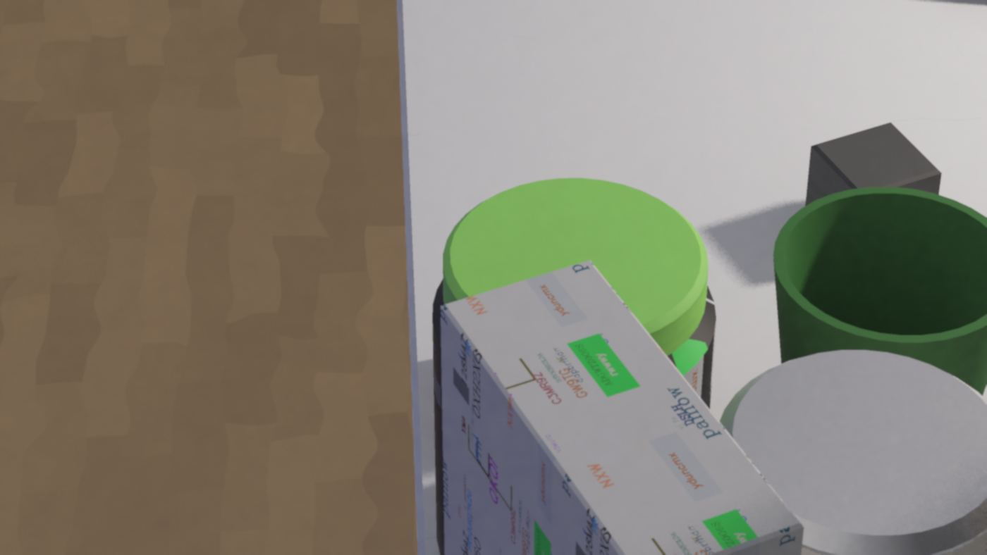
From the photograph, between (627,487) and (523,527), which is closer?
(627,487)

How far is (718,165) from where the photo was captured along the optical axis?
0.91 metres

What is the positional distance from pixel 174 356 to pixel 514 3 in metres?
0.98

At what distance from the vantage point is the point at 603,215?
71.0cm

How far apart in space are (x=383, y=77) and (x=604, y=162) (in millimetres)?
1302

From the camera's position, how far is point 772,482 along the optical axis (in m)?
0.63

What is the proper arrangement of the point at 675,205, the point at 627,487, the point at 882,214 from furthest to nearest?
1. the point at 675,205
2. the point at 882,214
3. the point at 627,487

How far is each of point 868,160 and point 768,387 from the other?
221 mm

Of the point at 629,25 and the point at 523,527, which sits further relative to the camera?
the point at 629,25

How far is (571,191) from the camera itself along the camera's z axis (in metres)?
0.72

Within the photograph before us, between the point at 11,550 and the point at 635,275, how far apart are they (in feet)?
3.80

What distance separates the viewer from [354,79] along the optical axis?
2.20m

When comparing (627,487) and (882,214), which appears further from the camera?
(882,214)

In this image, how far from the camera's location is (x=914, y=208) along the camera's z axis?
0.76 meters

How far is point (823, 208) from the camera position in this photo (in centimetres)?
75.7

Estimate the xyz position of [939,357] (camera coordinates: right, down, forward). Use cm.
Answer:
(12.1, 2.2, 71.6)

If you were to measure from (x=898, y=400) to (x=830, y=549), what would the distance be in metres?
0.05

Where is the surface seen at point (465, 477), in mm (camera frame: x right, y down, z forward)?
(-6, 46, 607)

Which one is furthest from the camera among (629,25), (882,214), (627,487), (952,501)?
(629,25)

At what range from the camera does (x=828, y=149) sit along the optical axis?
0.86 meters

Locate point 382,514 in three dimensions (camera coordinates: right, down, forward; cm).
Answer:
(-7.6, 16.2, 180.1)

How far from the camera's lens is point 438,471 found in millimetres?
736

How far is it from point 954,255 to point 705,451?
0.764 ft
